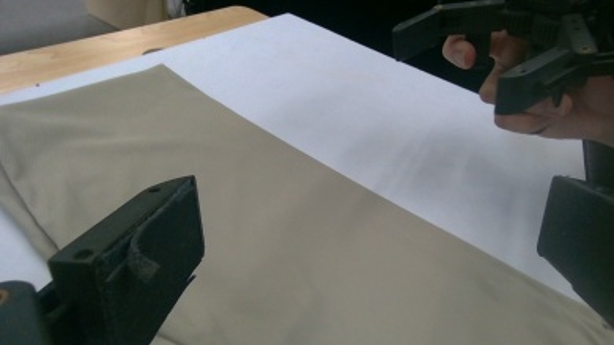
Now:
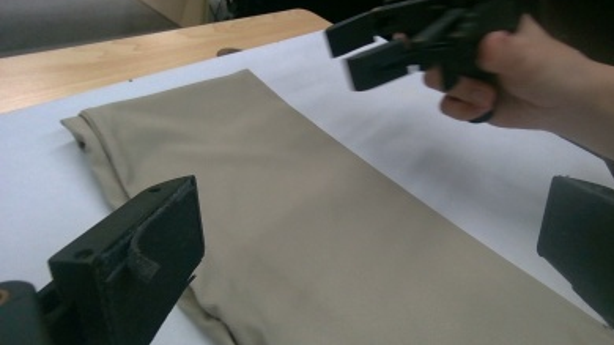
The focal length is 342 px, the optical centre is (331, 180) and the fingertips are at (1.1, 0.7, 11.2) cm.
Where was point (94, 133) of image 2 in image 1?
out of view
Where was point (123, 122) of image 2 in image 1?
[16, 122]
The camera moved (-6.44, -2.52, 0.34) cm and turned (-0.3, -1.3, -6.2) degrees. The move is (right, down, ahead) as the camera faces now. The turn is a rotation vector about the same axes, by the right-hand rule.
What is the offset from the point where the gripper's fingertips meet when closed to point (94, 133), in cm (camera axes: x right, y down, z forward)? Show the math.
Same point in image 1: out of view, so can't triangulate
Depth ≈ 23.0 cm
Right of the camera ≈ -16.1 cm
Down from the camera ≈ -3.2 cm
Offset = (right, down, depth) - fingertips = (-16.1, -3.2, 23.0) - (1.1, 0.7, 11.2) = (-17.2, -3.9, 11.8) cm
Would closing now pinch that exact spot? no
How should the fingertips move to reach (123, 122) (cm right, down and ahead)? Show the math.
Same point in image 1: (16, 122)
Lens distortion: small
Corrected for the turn = (16, 122) rotated by (0.3, 1.3, 6.2) degrees = (38, 89)
Parallax in x = 38 - 123 = -85 px
Pixels from centre = 38 - 331 = -293 px
Depth = (focal length × move right - pixels from centre × move ahead) / parallax = (342 × (-6.44) - (-293) × 0.34) / (-85) = (-2202.48 - (-99.62)) / (-85) = -2102.86 / (-85) = 24.7 cm
Right of the camera ≈ -15.2 cm
Down from the camera ≈ -4.3 cm
Offset = (right, down, depth) - fingertips = (-15.2, -4.3, 24.7) - (1.1, 0.7, 11.2) = (-16.3, -5.0, 13.5) cm
Would closing now pinch that exact spot? no
